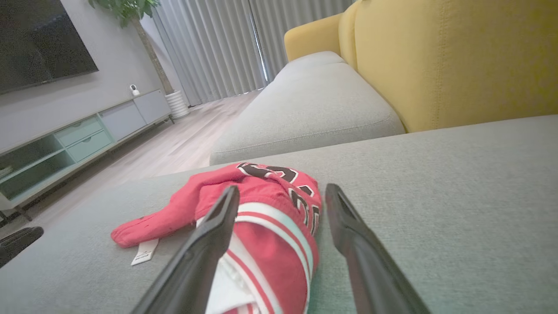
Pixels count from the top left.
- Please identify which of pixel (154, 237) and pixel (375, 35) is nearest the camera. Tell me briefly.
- In the comparison between pixel (154, 237) and pixel (375, 35), the closer to the camera is pixel (154, 237).
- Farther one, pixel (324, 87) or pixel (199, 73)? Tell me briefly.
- Between pixel (324, 87) and pixel (199, 73), the object deeper in the scene is pixel (199, 73).
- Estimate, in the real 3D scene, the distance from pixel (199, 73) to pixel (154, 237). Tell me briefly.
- The 3D distance between pixel (199, 73) and pixel (154, 237) comes to 408.5 centimetres.
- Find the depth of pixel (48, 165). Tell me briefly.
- In camera coordinates, pixel (48, 165) has a depth of 170.1 centimetres.
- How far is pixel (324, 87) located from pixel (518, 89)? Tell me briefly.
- Pixel (518, 89) lies at a distance from pixel (324, 87) of about 55.4 centimetres.
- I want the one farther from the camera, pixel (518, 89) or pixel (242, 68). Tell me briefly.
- Of pixel (518, 89) and pixel (242, 68), the one with the larger depth is pixel (242, 68).
